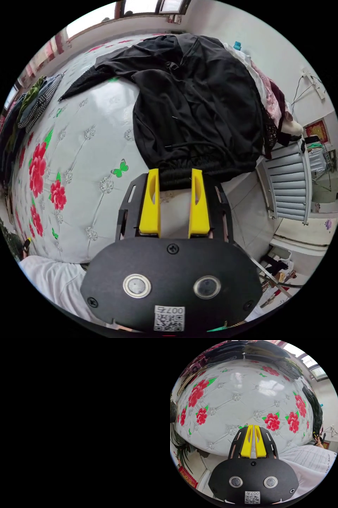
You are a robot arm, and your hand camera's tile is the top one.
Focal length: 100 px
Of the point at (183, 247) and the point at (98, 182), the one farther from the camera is the point at (98, 182).
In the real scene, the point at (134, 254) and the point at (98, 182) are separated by 16.2 centimeters, point to point.
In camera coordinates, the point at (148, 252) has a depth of 4.3 centimeters.
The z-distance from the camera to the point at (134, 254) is 4.1 centimeters.
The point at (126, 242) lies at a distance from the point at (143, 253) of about 1.2 centimeters.
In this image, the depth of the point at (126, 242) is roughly 4.7 centimeters.
